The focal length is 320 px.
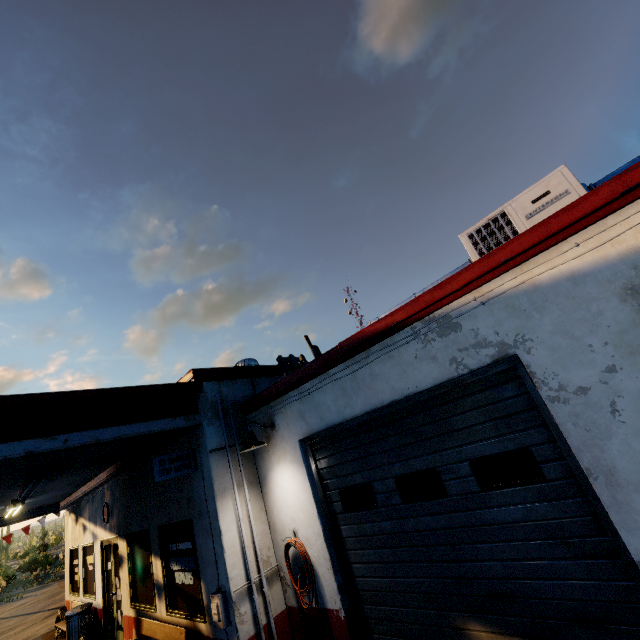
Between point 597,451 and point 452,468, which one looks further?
point 452,468

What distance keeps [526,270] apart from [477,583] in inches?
136

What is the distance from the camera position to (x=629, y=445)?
2.66m

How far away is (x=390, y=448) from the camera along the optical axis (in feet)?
14.4

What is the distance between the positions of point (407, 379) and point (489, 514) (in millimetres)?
1659

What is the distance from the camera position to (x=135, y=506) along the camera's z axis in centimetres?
797

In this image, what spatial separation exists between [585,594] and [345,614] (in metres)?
3.08

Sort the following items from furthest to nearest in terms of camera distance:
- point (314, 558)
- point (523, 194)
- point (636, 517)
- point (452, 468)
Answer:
point (314, 558) → point (523, 194) → point (452, 468) → point (636, 517)

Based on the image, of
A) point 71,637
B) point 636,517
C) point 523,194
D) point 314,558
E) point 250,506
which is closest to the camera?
point 636,517

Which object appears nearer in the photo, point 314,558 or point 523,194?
point 523,194

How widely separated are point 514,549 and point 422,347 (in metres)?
2.27

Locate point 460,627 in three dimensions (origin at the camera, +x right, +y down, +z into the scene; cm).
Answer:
(159, 348, 362)

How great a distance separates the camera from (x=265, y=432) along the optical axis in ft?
19.8

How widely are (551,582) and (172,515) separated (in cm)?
640

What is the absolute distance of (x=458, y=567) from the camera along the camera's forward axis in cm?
368

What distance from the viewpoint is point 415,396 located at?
4117mm

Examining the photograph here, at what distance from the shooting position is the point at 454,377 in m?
3.68

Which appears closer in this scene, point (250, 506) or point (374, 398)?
point (374, 398)

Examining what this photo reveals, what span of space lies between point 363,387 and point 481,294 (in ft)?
6.51

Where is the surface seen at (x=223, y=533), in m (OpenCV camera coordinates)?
(-1.58, 3.50, 5.24)

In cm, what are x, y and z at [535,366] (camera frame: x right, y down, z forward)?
(212, 46, 315)

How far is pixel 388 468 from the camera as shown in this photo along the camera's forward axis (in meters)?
4.38

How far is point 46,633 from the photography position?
11953 millimetres
